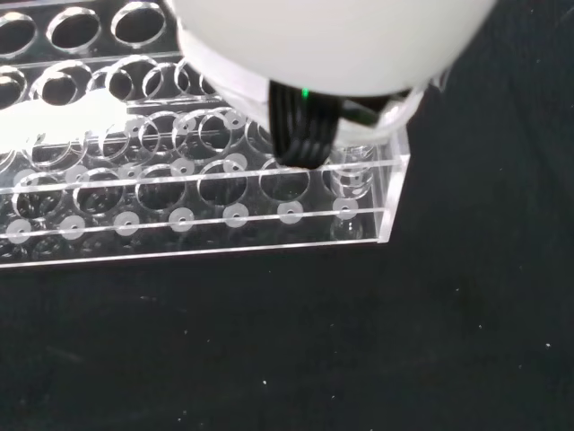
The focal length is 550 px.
Checking the point at (284,409) against the point at (410,141), the one with less depth is the point at (284,409).
Along the camera's viewing axis, the rack at (207,192) is 243 mm out.
Seen from the camera, the point at (78,49) lies at a depth of 267 mm.
The point at (542,276) appears at a camera distance of 222 mm.
